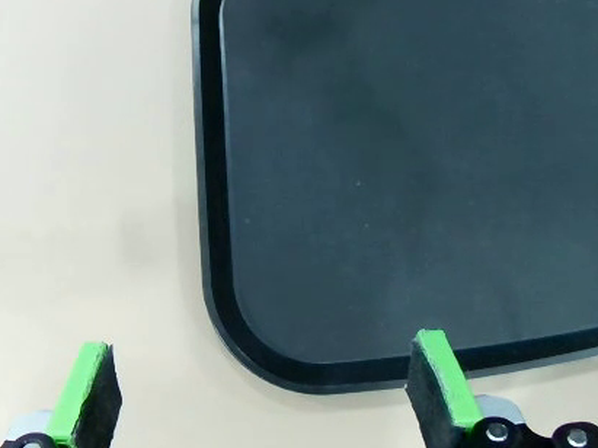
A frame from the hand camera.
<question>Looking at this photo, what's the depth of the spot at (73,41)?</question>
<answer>Somewhere near 11.3 inches.</answer>
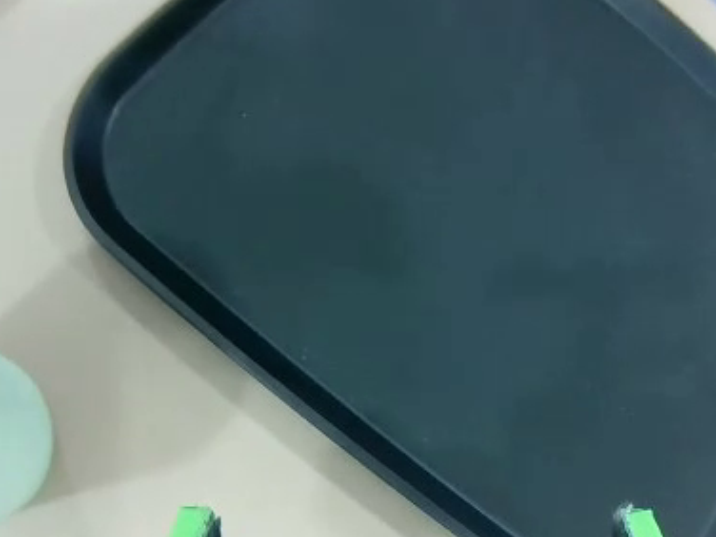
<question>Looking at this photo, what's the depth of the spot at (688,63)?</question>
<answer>Somewhere near 12.5 inches.</answer>
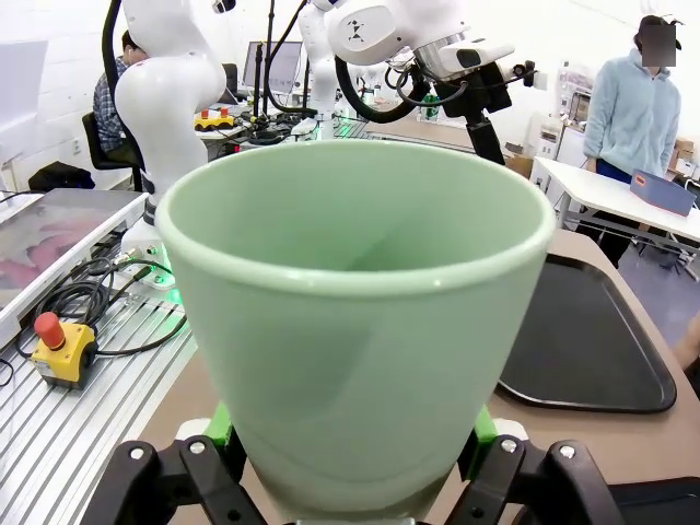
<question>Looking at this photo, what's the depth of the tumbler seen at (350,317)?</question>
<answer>Somewhere near 2.0 inches.</answer>
